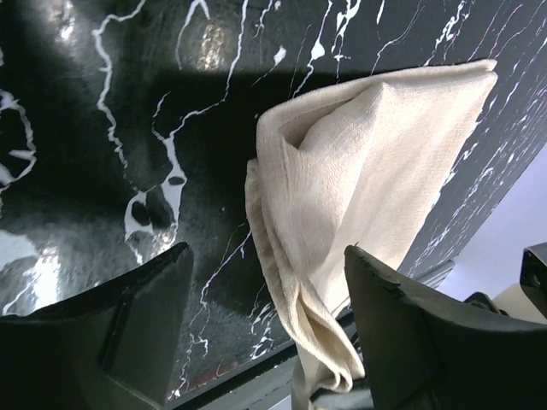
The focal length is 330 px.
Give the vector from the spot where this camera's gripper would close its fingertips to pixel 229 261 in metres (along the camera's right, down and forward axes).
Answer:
(-0.025, 0.012, 0.047)

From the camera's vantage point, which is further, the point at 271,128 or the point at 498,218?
the point at 498,218

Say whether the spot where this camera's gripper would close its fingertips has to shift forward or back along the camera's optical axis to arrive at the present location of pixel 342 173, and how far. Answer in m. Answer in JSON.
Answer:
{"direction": "forward", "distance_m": 0.022}

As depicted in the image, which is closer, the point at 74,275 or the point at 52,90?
the point at 52,90

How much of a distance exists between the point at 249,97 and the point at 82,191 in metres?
0.072

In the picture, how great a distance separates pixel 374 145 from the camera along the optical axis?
20.4cm

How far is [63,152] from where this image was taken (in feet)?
0.340

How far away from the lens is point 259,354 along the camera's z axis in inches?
12.50

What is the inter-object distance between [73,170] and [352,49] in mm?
130

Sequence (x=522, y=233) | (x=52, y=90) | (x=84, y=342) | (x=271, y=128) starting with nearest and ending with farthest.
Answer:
(x=84, y=342) → (x=52, y=90) → (x=271, y=128) → (x=522, y=233)

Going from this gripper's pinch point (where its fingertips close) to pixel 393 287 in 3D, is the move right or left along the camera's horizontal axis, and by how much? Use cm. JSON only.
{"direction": "right", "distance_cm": 3.5}

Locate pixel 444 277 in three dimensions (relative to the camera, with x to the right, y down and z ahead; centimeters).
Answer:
(41.0, 16.6, 79.7)

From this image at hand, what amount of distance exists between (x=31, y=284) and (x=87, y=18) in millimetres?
96

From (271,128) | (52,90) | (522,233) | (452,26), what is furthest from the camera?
(522,233)

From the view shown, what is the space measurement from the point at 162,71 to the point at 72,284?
3.67 inches

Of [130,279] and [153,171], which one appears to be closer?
[130,279]

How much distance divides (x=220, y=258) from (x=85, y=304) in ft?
0.372

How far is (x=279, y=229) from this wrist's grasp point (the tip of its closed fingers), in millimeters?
12

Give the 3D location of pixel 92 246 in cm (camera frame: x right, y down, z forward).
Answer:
(-7.2, 1.5, 13.1)

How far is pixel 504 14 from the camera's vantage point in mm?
229

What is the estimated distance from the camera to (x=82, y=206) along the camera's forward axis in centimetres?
11.8

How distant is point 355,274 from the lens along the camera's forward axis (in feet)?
0.416

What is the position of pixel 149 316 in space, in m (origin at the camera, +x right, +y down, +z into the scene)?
(-0.036, 0.031, 0.095)

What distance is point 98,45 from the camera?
0.306ft

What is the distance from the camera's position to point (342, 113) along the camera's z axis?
0.535 ft

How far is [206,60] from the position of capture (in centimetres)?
11.5
